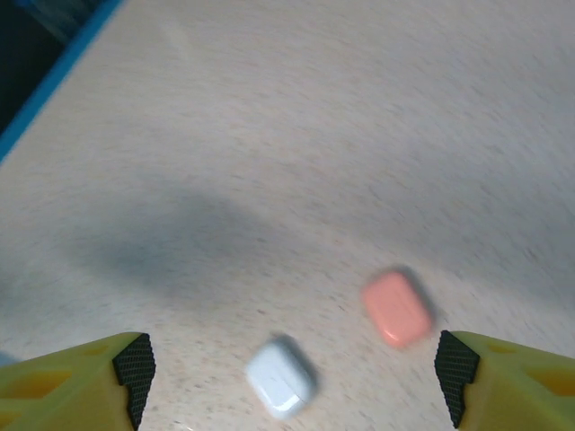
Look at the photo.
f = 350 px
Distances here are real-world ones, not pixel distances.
The segment joining pixel column 376, row 46 and pixel column 410, row 77 has a length of 0.069 metres.
Looking through the camera, pixel column 410, row 77 is about 0.395 metres away.
The camera is separated from pixel column 376, row 46 by 0.430 metres.
The estimated distance from pixel column 550, row 251 to pixel column 499, row 147 is 0.107 metres.
The distance from pixel column 308, row 178 to pixel column 228, row 47 is 0.276 metres.
